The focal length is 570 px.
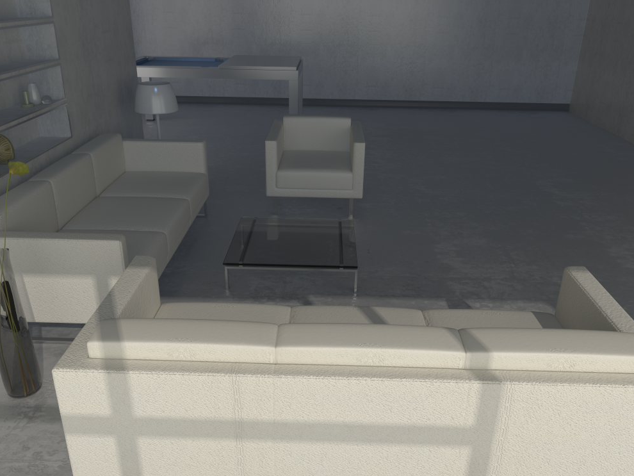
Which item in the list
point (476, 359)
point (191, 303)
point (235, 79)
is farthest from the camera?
point (235, 79)

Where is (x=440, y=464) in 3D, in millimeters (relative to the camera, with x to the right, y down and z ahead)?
(387, 707, 1770)

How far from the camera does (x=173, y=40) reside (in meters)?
8.44

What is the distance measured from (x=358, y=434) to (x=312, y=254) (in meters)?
1.73

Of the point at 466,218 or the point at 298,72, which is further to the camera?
the point at 298,72

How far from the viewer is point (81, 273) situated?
259 cm

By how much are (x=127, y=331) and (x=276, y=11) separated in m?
7.42

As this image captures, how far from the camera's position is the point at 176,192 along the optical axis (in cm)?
379

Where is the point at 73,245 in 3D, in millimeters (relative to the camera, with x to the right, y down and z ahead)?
(-1088, 32, 2534)

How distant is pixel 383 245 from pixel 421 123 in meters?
4.20

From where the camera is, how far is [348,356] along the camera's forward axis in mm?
1696

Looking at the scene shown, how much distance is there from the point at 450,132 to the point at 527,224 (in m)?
3.14

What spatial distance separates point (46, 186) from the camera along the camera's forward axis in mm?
3045

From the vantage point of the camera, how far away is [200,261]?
370cm

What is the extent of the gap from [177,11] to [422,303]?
22.2 feet

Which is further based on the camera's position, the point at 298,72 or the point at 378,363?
the point at 298,72

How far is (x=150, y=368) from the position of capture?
1677 millimetres

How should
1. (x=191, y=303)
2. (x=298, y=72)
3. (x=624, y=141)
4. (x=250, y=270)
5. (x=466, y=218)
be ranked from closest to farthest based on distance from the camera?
(x=191, y=303), (x=250, y=270), (x=466, y=218), (x=298, y=72), (x=624, y=141)

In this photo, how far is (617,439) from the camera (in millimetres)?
1714

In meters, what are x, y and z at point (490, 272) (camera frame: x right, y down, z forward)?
(1.11, 0.22, 3.61)

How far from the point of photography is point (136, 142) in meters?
4.18

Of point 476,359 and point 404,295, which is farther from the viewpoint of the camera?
point 404,295

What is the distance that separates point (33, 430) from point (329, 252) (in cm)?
180
